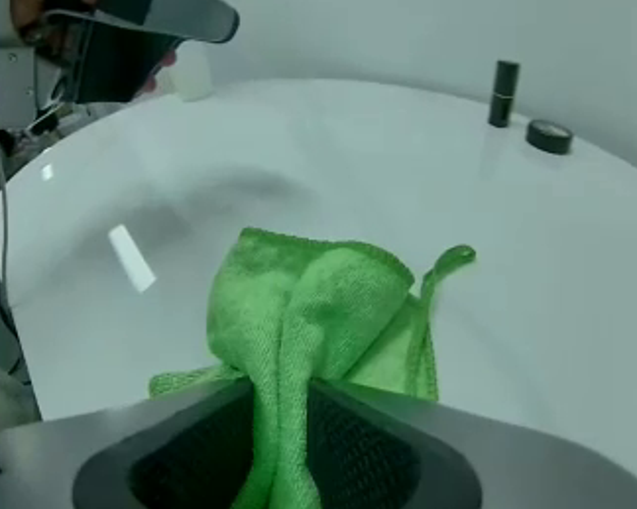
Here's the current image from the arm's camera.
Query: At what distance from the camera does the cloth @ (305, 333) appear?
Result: Roughly 11.9 centimetres
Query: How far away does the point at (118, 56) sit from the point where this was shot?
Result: Roughly 14.7 centimetres
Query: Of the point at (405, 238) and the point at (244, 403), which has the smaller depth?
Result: The point at (244, 403)
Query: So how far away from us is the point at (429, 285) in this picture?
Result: Roughly 16.4 centimetres
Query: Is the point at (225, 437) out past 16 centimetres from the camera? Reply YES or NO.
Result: NO
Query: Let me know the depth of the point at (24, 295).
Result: Roughly 18.3 centimetres
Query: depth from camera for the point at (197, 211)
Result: Roughly 24.0 centimetres
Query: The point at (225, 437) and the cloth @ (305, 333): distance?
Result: Roughly 5.0 centimetres
